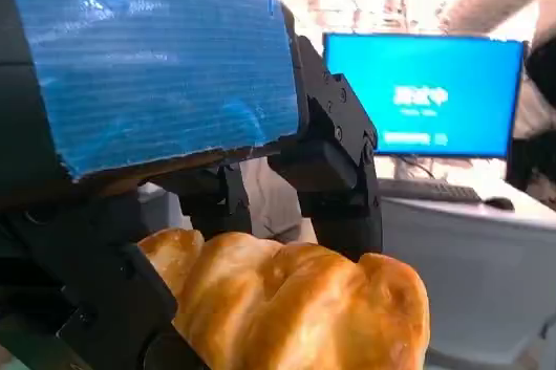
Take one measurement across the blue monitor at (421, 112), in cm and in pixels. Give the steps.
True size ≈ 30.5 cm
Endpoints: (420, 155), (425, 36)
Size in pixels = √((425 - 420)² + (155 - 36)²) = 119 px
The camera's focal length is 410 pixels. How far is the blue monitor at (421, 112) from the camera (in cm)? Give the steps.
Depth = focal length × true size / size in pixels = 410 × 30.5 / 119 = 105.1 cm
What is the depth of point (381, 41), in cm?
103.2
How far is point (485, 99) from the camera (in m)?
1.093
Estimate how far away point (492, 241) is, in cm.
92.1
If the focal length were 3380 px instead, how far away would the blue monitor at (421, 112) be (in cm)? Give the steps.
Depth = focal length × true size / size in pixels = 3380 × 30.5 / 119 = 866.3 cm
